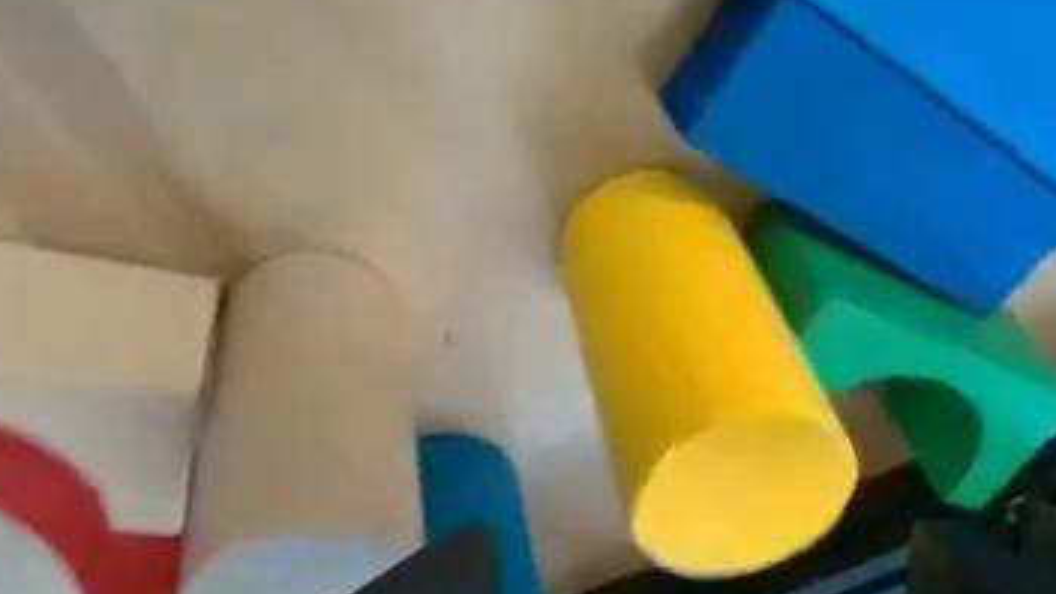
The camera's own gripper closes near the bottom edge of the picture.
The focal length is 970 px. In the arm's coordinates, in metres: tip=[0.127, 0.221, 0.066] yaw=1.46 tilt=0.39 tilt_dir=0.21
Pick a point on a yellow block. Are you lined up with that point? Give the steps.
Yellow block: at (730, 448)
Going straight down, the gripper lands at: (684, 438)
Gap right in the picture ≈ 0.006 m
Gap up in the picture ≈ -0.001 m
Picture right, in the arm's axes = (cos(yaw), sin(yaw)) = (cos(1.46), sin(1.46)) = (0.111, 0.994)
Picture up, in the arm's axes = (-sin(yaw), cos(yaw)) = (-0.994, 0.111)
Move = gap right × picture right + gap up × picture up = 0.006 × (0.111, 0.994) + (-0.001) × (-0.994, 0.111) = (0.002, 0.006) m
Goal = tip + move = (0.127, 0.221) + (0.002, 0.006) = (0.129, 0.227) m
Distance to move = √(0.002² + 0.006²) = 0.006 m
Lined up (within 0.02 m)? 0.006 < 0.02, so yes
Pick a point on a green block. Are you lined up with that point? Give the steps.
Green block: at (982, 400)
Going straight down, the gripper lands at: (684, 438)
Gap right in the picture ≈ 0.060 m
Gap up in the picture ≈ -0.027 m (measured parallel to the ground, though from here the point appears above the landing spot)
Picture right, in the arm's axes = (cos(yaw), sin(yaw)) = (cos(1.46), sin(1.46)) = (0.111, 0.994)
Picture up, in the arm's axes = (-sin(yaw), cos(yaw)) = (-0.994, 0.111)
Move = gap right × picture right + gap up × picture up = 0.060 × (0.111, 0.994) + (-0.027) × (-0.994, 0.111) = (0.033, 0.057) m
Goal = tip + move = (0.127, 0.221) + (0.033, 0.057) = (0.160, 0.278) m
Distance to move = √(0.033² + 0.057²) = 0.066 m
Lined up (within 0.02 m)? 0.066 ≥ 0.02, so no
